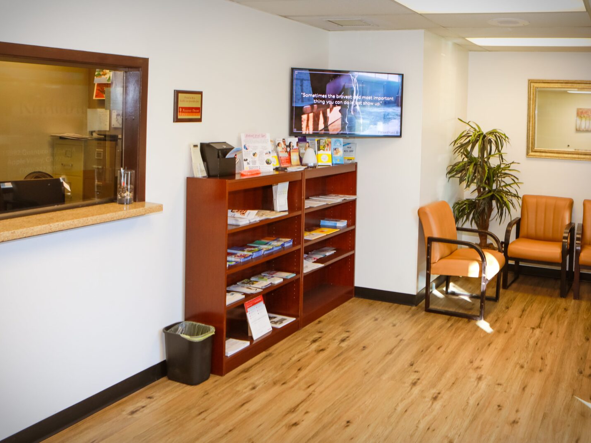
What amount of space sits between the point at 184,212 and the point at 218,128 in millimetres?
698

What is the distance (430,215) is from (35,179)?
3.67m

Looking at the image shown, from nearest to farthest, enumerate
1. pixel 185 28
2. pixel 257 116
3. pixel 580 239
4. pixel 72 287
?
pixel 72 287
pixel 185 28
pixel 257 116
pixel 580 239

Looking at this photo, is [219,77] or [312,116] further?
[312,116]

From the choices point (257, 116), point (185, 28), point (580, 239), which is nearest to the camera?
point (185, 28)

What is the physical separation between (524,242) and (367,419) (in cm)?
384

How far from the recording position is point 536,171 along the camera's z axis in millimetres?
7418

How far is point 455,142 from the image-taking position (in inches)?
274

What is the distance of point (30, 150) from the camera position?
3344 mm

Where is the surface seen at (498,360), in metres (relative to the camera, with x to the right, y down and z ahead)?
(1.53, 1.04, 4.83)

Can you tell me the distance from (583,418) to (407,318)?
207cm

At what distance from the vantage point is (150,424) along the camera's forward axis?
3.66 m

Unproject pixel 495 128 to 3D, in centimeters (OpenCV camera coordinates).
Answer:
(235, -109, 755)

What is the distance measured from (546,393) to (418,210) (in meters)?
2.18

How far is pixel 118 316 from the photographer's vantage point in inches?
153

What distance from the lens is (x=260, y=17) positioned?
4988mm

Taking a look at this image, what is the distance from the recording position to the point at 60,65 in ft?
11.3

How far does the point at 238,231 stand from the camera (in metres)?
4.89

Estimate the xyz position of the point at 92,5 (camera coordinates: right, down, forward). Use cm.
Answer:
(-110, -118, 346)

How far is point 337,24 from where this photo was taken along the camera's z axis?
5612mm

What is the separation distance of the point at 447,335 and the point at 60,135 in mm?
3489

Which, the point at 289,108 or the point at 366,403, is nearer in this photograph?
the point at 366,403
